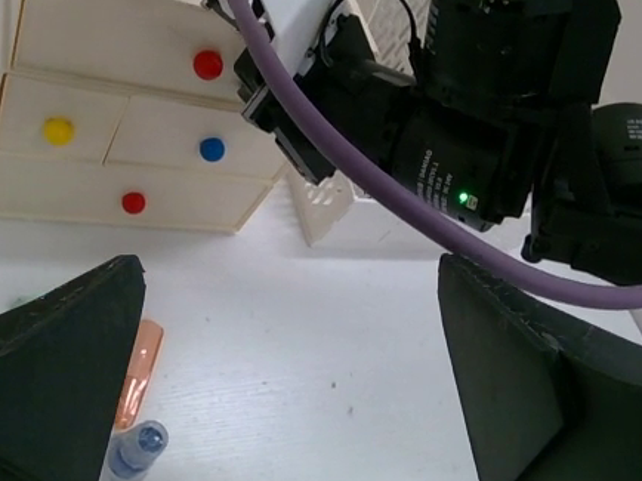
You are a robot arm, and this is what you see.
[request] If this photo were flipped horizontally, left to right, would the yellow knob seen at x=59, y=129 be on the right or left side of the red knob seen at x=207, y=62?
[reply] Right
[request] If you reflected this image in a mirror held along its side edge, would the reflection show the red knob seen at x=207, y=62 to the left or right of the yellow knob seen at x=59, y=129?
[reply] Left
